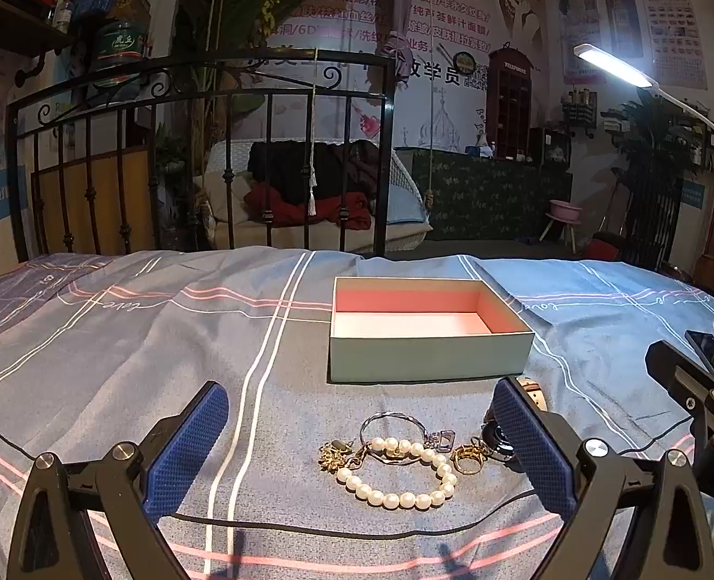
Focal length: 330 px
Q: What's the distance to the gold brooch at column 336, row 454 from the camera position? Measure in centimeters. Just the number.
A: 20.5
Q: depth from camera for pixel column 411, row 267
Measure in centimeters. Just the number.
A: 57.6
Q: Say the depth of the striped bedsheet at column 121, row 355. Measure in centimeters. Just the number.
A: 28.3
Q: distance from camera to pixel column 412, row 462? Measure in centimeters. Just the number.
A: 20.4
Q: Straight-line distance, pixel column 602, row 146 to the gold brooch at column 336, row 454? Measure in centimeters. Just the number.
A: 353.3
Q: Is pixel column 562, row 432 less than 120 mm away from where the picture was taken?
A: Yes
